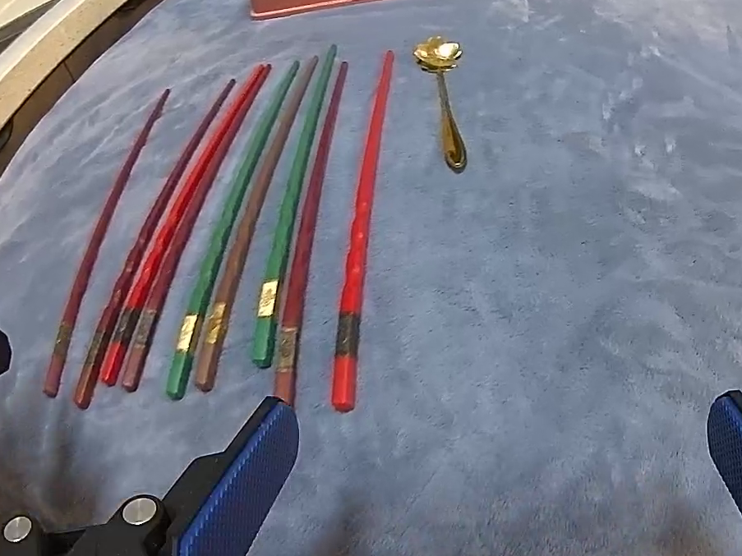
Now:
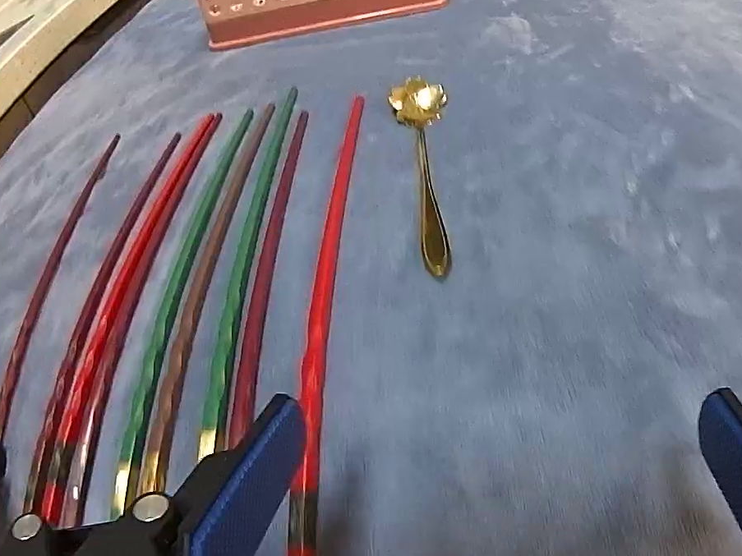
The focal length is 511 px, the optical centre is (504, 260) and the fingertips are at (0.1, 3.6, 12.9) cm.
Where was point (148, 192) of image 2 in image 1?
[210, 121]
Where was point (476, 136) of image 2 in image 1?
[485, 80]
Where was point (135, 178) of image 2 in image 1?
[195, 114]
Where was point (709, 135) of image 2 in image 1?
[671, 81]
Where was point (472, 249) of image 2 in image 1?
[483, 152]
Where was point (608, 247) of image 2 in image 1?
[589, 153]
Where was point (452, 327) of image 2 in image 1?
[469, 203]
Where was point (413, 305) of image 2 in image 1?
[438, 190]
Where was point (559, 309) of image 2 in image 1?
[552, 191]
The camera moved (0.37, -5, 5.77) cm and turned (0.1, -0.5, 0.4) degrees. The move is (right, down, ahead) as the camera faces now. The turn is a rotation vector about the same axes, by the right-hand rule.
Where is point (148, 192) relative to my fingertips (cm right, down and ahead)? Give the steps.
In image 1: (210, 121)
Lens distortion: too large to triangulate
Depth by eye ≈ 22.5 cm
Right of the camera ≈ -19.3 cm
Down from the camera ≈ -3.7 cm
From the fingertips = (right, down, depth) - fingertips = (-19.3, -3.7, 22.5) - (0.1, 3.6, 12.9) = (-19.4, -7.3, 9.6) cm
Between the fingers? no
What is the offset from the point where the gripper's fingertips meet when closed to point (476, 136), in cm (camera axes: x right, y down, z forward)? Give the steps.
In image 1: (485, 80)
Lens distortion: too large to triangulate
Depth by eye ≈ 24.0 cm
Right of the camera = (x - centre x) · depth / focal length = (476 - 504) · 24.0 / 511 = -1.3 cm
Down from the camera = (y - centre y) · depth / focal length = (136 - 260) · 24.0 / 511 = -5.8 cm
From the fingertips = (right, down, depth) - fingertips = (-1.3, -5.8, 24.0) - (0.1, 3.6, 12.9) = (-1.4, -9.4, 11.1) cm
Between the fingers? no
